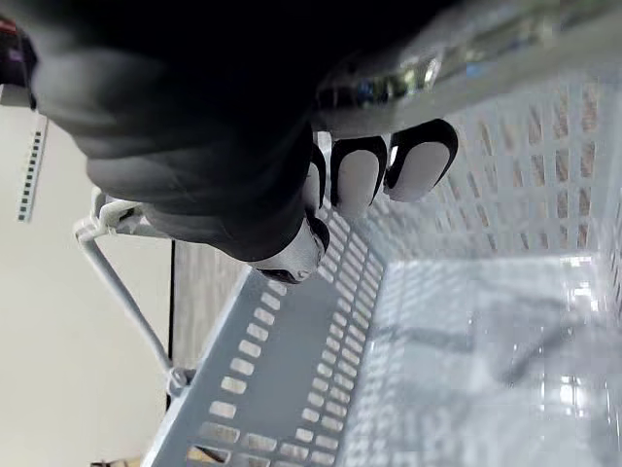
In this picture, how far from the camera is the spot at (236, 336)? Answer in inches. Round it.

Around 9 inches.

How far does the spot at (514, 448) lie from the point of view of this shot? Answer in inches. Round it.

Around 9 inches.

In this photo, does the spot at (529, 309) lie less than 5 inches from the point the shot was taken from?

No.

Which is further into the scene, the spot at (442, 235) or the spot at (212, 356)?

The spot at (442, 235).

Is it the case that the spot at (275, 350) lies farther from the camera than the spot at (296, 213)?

Yes.

